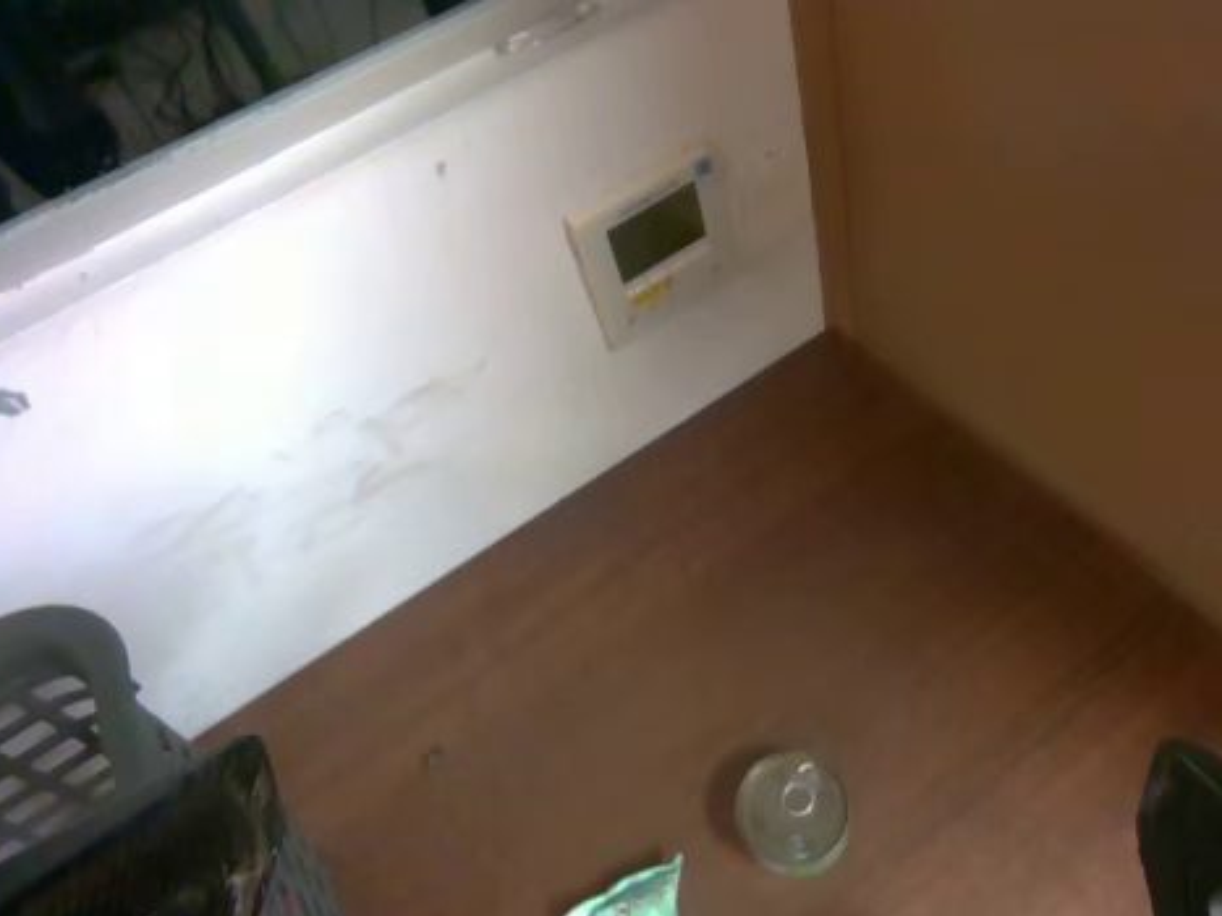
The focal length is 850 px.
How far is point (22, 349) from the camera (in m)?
0.448
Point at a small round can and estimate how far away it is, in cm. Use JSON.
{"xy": [788, 802], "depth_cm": 56.4}
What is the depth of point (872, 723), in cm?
62.0
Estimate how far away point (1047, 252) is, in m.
0.554
